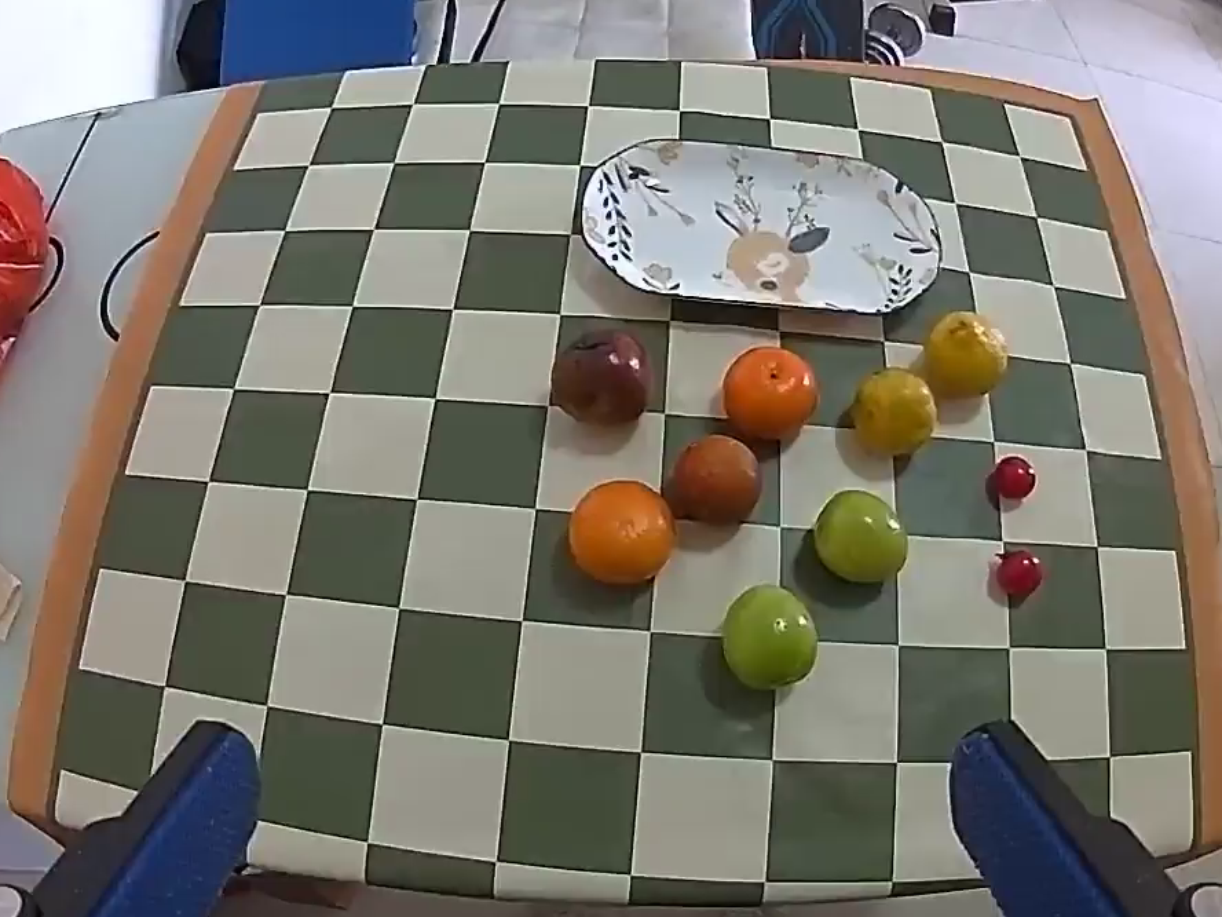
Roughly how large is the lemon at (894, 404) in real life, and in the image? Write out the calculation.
Physical size ≈ 5.7 cm
Edge pixels: (894, 368), (894, 455)
Size in the image = 455 - 368 = 87 px
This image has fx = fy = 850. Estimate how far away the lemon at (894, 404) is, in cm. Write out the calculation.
Distance = focal length × physical size / size in the image = 850 × 5.7 / 87 = 55.7 cm
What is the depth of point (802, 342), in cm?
59.7
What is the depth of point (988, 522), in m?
0.540
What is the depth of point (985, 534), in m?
0.537
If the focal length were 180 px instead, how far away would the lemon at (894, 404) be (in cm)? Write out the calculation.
Distance = focal length × physical size / size in the image = 180 × 5.7 / 87 = 11.8 cm
